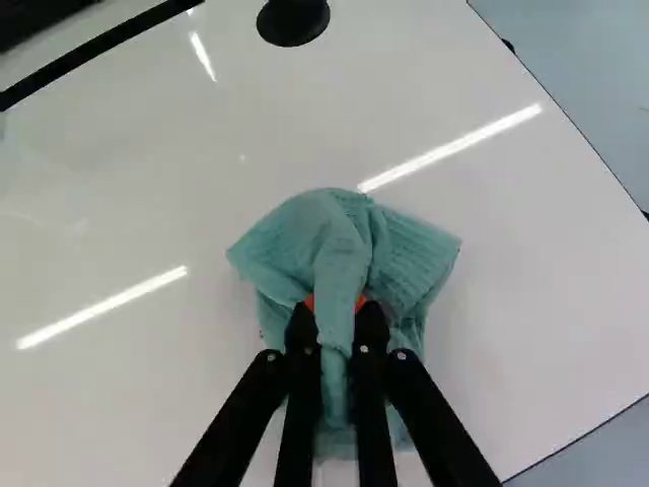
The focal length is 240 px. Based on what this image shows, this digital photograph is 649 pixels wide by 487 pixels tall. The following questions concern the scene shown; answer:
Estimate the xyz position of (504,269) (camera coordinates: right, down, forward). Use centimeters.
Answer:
(15.0, 1.6, 21.3)

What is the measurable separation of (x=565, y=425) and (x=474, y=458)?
18.2 cm

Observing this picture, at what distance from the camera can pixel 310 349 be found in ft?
0.406

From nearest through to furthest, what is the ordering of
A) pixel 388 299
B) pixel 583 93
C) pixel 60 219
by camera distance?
pixel 388 299
pixel 60 219
pixel 583 93

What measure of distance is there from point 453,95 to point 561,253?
18.6 cm

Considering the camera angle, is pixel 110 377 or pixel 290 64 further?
pixel 290 64

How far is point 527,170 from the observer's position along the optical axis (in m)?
0.230

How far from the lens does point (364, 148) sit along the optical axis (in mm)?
247

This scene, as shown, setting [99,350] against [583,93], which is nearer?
[99,350]

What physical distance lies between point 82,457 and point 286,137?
358 mm

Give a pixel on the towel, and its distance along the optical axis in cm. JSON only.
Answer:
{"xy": [406, 249], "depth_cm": 20.2}

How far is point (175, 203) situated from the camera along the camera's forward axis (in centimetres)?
25.0

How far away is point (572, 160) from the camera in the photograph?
0.228m

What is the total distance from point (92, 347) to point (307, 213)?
24.7cm

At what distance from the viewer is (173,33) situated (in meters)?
0.300

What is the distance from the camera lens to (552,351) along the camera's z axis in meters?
0.196

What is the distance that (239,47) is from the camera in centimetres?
28.7

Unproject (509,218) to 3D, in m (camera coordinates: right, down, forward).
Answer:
(0.161, -0.030, 0.221)
